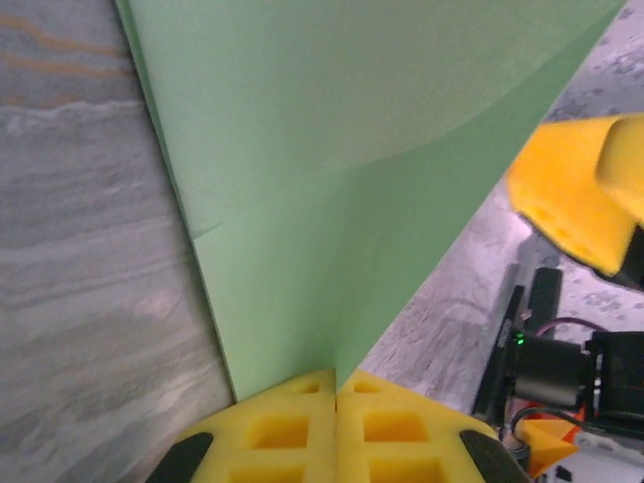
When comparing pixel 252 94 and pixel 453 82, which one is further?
pixel 453 82

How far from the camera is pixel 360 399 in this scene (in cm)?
7.3

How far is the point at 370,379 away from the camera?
0.08 m

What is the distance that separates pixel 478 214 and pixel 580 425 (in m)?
0.22

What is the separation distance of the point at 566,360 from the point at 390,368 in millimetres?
273

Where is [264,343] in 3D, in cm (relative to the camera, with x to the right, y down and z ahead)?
(-1.3, 2.1, 8.0)

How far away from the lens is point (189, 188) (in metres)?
0.06

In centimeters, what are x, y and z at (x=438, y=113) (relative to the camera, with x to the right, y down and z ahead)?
(3.2, -3.7, 11.4)

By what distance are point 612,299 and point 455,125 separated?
0.64 meters

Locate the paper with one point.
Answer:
(342, 151)

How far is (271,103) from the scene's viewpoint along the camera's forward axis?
0.234ft

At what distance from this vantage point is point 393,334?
0.15 metres

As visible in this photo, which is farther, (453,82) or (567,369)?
(567,369)

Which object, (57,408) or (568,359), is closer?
(57,408)

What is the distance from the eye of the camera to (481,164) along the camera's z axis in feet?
0.41

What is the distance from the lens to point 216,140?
0.07m

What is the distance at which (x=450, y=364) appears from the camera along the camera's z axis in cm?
22.4

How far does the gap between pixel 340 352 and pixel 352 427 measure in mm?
30
